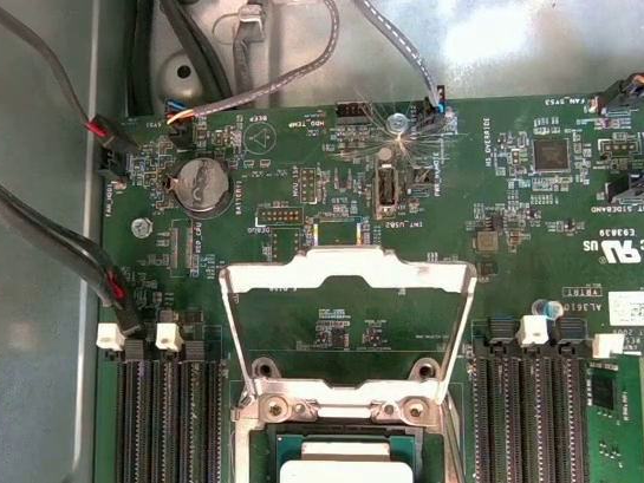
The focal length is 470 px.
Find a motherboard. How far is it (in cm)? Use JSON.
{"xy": [535, 189], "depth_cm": 16.0}
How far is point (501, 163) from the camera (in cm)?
16.2
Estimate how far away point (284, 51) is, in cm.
19.3
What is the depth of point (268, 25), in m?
0.194
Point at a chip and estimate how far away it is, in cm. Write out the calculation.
Pixel: (551, 152)
Edge pixels: (534, 155), (567, 155)
Span in pixels = 567 - 534 = 33 px
Actual span: about 1.1 cm
Depth = focal length * actual span / span in pixels = 470 * 1.1 / 33 = 15.7 cm
